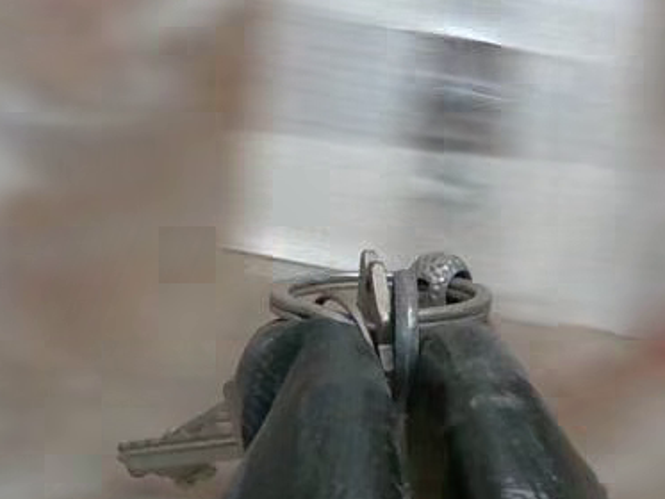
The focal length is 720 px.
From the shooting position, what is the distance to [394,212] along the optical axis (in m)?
0.168

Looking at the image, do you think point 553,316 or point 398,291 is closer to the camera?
point 398,291

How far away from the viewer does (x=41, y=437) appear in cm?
16.9

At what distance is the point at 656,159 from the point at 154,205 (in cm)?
12.3

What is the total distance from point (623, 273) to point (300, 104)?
0.315 feet

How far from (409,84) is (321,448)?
0.115 meters

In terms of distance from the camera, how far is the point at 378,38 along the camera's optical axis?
15.7 cm

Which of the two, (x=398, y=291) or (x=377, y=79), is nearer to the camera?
(x=398, y=291)

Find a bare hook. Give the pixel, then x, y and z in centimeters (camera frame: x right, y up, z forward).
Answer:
[462,81], at (2.9, 3.8, 16.3)

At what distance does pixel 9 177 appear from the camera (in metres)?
0.151

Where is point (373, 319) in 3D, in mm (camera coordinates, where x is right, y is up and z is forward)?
(5, -9, 92)

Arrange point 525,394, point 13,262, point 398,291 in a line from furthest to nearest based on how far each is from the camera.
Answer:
point 13,262, point 398,291, point 525,394

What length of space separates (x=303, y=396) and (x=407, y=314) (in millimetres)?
24

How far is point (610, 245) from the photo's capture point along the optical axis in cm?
18.3

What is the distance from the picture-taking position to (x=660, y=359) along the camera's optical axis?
7.77 inches

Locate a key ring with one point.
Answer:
(384, 298)

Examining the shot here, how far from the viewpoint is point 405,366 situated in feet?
0.272

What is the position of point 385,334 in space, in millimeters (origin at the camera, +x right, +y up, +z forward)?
(7, -11, 90)

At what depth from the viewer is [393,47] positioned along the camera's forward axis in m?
0.158
